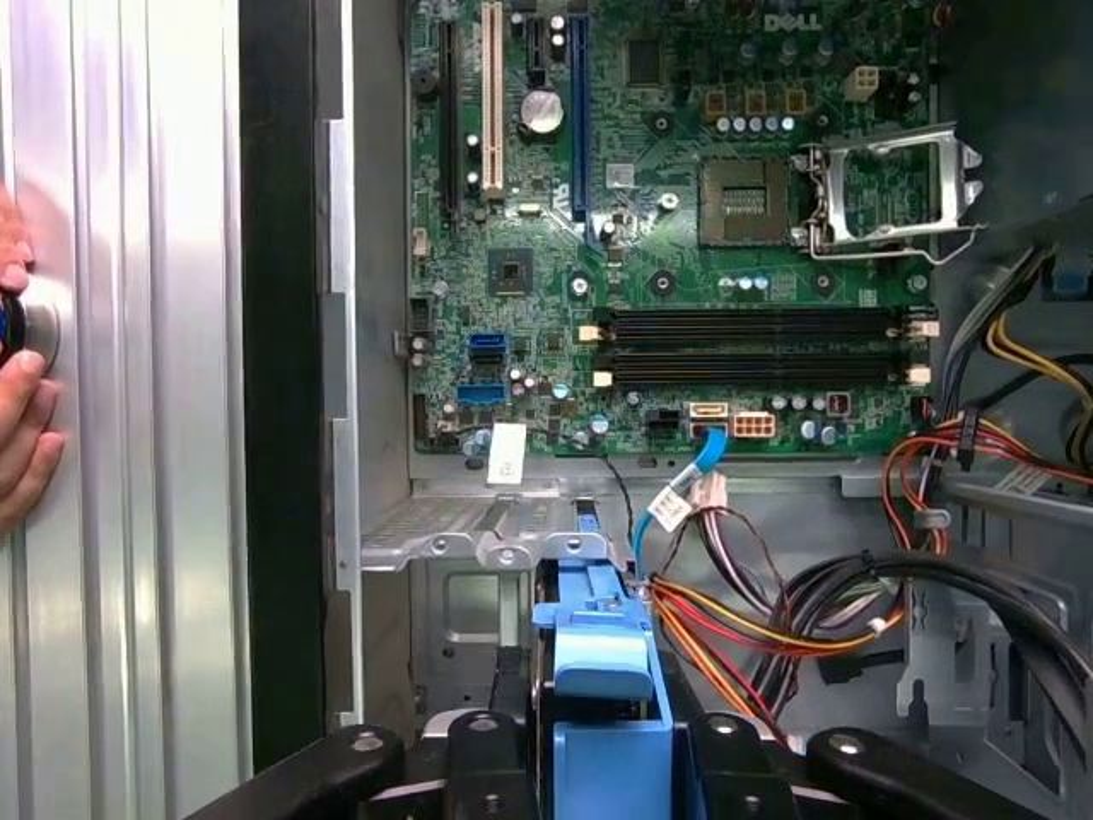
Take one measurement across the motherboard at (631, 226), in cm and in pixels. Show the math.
True span ≈ 22.2 cm
Endpoints: (409, 225), (898, 229)
Apparent span = √((898 − 409)² + (229 − 225)²) = 489 px
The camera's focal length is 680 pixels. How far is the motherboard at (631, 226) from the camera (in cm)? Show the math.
Distance = focal length × true span / apparent span = 680 × 22.2 / 489 = 30.9 cm
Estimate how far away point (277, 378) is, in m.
0.17
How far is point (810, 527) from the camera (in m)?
0.33
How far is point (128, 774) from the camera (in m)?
0.35
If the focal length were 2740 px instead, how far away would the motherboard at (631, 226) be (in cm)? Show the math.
Distance = focal length × true span / apparent span = 2740 × 22.2 / 489 = 124.4 cm
